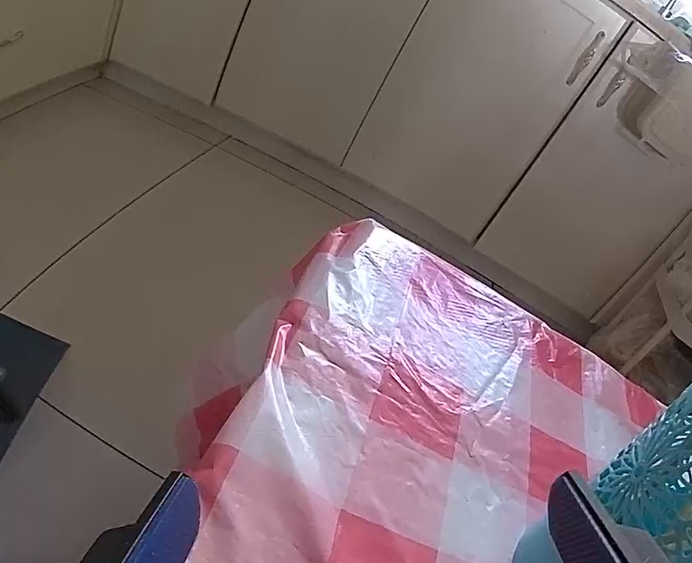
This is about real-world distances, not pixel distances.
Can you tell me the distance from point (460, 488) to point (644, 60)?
36.41 inches

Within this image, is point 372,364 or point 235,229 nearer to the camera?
point 372,364

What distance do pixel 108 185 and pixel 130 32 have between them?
503mm

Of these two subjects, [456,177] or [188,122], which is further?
[188,122]

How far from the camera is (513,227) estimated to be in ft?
3.713

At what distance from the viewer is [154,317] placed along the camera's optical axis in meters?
0.780

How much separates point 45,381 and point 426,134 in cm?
89.4

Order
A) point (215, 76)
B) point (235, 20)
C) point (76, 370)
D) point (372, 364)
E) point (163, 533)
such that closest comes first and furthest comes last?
point (163, 533)
point (372, 364)
point (76, 370)
point (235, 20)
point (215, 76)

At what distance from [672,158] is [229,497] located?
984 millimetres

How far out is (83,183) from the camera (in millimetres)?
930

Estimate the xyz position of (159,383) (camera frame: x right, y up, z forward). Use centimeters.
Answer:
(-27.8, -14.5, 70.1)

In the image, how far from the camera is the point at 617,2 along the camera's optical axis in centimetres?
78.9

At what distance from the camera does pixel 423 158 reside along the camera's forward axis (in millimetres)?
1119

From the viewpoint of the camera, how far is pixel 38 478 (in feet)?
1.704

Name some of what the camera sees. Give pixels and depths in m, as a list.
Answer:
- red-checked tablecloth [375,466]: 0.241 m

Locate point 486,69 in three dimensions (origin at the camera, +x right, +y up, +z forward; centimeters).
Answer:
(28.4, 45.1, 96.1)

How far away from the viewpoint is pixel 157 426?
65.1 cm

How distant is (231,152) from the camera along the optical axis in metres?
1.209
